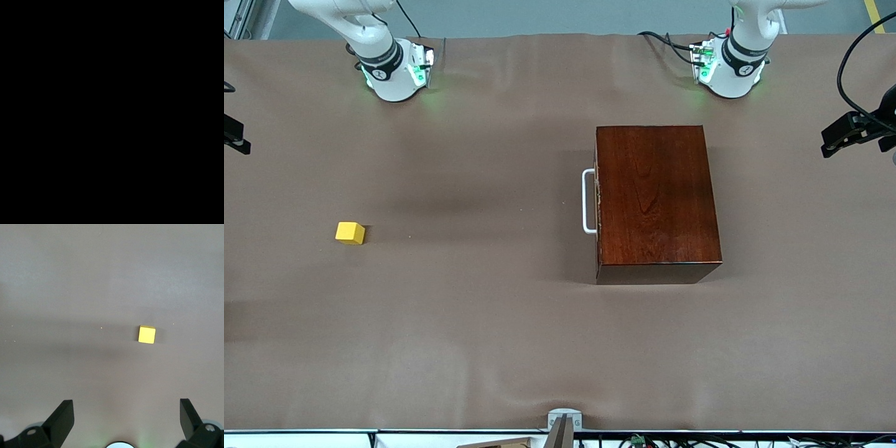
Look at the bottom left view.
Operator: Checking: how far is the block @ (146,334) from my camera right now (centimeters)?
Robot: 56.9 cm.
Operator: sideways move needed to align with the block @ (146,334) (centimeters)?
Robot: 4.0 cm right.
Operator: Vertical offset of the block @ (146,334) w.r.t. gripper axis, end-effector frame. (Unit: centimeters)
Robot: 1.8 cm up.
